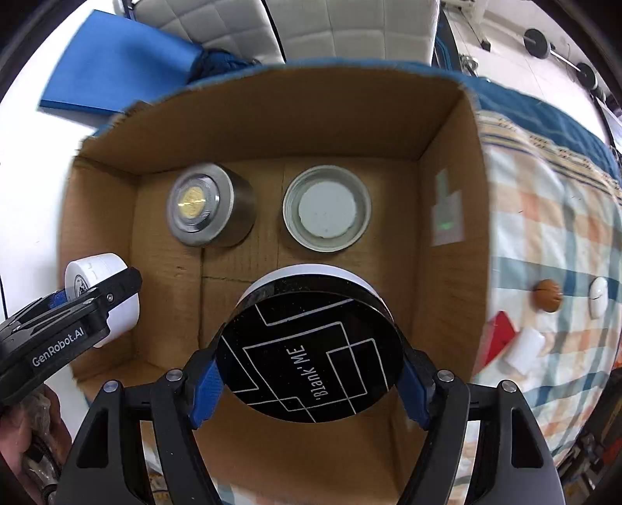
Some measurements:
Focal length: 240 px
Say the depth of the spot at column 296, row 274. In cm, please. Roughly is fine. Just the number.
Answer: 9
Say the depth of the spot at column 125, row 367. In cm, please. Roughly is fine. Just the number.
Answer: 21
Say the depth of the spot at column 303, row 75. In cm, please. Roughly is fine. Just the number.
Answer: 10
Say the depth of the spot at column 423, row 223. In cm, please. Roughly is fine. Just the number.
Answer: 18
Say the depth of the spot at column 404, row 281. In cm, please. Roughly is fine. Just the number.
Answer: 18
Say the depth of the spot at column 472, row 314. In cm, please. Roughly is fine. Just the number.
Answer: 10
